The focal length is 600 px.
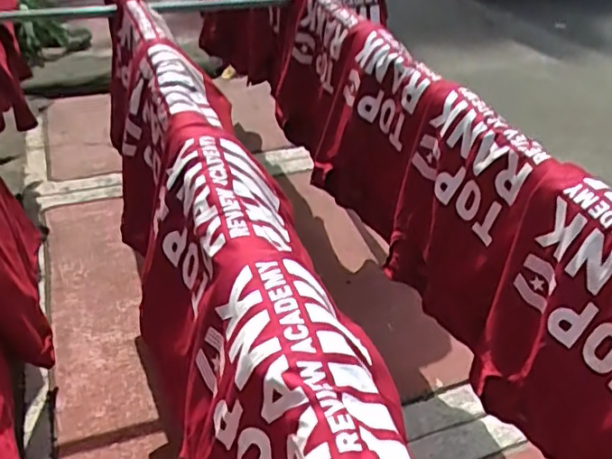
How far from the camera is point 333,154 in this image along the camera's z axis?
1289 millimetres

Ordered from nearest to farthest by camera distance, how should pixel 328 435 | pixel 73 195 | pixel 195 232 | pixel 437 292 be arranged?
pixel 328 435, pixel 195 232, pixel 437 292, pixel 73 195

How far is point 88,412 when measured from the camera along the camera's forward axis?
1234 mm

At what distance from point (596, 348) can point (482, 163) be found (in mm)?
313

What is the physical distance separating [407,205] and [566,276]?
35.3 cm

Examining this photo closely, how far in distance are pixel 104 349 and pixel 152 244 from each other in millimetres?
578

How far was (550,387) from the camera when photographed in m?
0.798

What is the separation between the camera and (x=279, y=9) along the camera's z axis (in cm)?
160.4

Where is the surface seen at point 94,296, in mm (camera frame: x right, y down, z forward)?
(-542, 172, 1534)

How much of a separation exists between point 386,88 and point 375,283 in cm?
65.4

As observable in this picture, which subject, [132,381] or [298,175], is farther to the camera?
[298,175]

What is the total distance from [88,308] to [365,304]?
0.716 meters

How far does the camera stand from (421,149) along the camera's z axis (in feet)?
3.371

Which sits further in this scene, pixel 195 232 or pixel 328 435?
pixel 195 232

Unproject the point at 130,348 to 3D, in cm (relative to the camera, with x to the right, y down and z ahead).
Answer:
(-40.3, 27.3, 137.5)

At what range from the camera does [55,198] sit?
1.870 m

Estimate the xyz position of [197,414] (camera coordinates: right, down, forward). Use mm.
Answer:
(-123, 208, 676)

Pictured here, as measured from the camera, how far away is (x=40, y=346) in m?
1.002

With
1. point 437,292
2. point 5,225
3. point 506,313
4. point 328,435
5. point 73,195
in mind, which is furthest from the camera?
point 73,195

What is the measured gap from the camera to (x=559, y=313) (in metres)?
0.770

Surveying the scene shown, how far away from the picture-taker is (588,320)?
2.439 ft

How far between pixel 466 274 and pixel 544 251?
0.167m

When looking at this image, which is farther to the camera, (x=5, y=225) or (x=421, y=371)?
(x=421, y=371)
